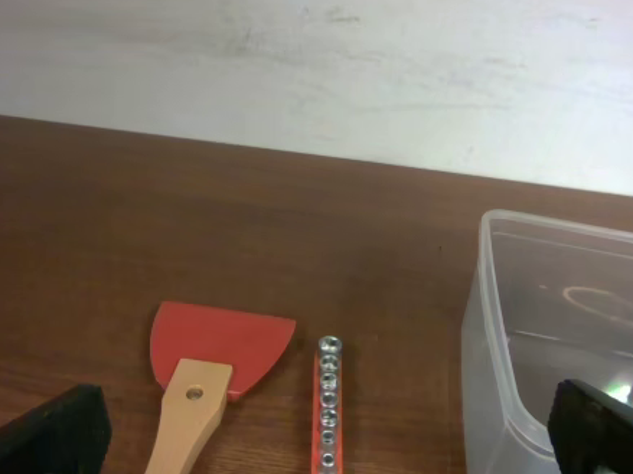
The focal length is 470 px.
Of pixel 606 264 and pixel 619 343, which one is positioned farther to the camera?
pixel 619 343

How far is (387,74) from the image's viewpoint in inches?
22.16

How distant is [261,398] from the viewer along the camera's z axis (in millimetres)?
294

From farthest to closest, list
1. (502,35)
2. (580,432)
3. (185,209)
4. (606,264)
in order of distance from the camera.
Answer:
(502,35), (185,209), (606,264), (580,432)

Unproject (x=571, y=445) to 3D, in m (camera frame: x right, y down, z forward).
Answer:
(0.049, 0.040, 0.086)

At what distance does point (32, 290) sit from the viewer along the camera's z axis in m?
0.358

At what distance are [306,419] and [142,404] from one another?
0.099 metres

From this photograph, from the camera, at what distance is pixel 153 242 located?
42.6cm

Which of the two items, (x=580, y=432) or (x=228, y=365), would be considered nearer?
(x=580, y=432)

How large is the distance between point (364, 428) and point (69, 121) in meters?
0.575

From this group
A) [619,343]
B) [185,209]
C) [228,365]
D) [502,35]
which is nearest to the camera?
[228,365]

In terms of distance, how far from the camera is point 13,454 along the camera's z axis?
0.069 metres

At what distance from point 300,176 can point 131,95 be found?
0.817ft

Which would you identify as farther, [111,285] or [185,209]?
[185,209]

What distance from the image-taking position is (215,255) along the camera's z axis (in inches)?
16.44

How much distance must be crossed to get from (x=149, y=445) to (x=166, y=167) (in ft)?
1.192

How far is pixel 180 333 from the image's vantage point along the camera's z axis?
0.314 m

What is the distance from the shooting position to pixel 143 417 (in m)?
0.276

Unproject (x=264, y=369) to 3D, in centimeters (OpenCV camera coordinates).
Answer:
(-3.3, 8.4, 29.7)

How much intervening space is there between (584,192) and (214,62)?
50.6 centimetres

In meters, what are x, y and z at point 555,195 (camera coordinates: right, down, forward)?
(0.308, -0.054, 0.590)

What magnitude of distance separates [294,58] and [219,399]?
427 mm

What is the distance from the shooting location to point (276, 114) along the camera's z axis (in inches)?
23.75
